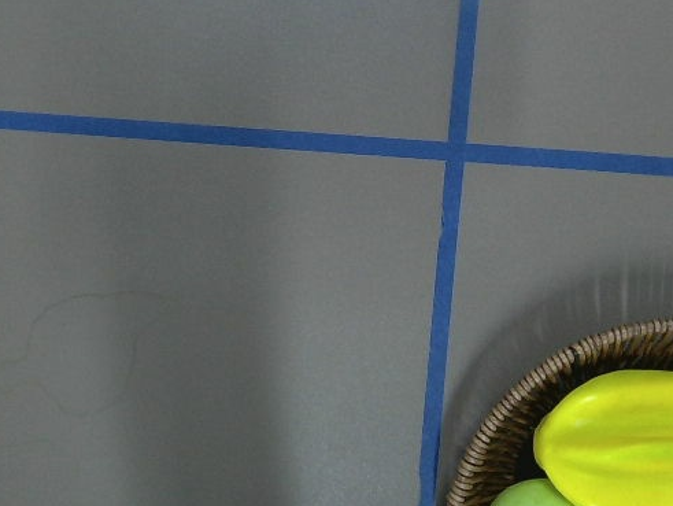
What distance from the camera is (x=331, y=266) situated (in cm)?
35.0

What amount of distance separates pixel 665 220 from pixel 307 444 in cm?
23.2

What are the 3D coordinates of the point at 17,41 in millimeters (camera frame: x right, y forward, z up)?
(-175, 338, 116)

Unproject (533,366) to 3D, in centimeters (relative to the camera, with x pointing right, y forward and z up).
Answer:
(10.9, 35.6, -6.3)

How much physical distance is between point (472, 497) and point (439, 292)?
0.107 meters

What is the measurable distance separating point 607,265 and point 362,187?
0.462 ft

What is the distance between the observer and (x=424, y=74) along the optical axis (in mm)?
342

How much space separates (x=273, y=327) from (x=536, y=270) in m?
0.148

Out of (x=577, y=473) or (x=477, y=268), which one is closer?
(x=577, y=473)

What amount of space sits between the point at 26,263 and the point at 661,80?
0.361 metres

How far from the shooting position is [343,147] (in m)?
0.345

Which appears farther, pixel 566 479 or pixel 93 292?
pixel 93 292

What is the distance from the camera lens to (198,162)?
345 mm

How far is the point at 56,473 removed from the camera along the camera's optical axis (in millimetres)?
359

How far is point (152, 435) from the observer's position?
35.8 centimetres

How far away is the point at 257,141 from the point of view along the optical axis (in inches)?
13.55

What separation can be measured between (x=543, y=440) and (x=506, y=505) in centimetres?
3.8

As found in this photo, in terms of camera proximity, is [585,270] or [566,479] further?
[585,270]

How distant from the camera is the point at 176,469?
359 millimetres

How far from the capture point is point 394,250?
350 mm

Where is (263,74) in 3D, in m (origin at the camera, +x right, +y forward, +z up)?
(-0.039, 0.341, 0.097)
